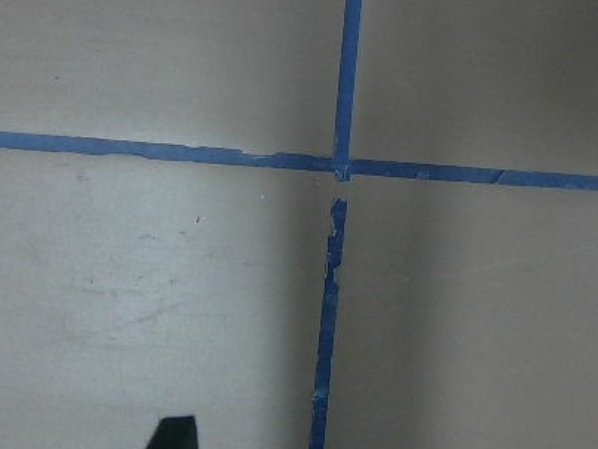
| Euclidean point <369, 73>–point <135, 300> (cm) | 20.7 |
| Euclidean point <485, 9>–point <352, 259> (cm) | 17.8 |
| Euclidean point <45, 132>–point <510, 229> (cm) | 29.8 |
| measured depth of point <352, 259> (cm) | 44.6 |
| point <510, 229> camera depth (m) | 0.443 |
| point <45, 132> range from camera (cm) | 42.2 |
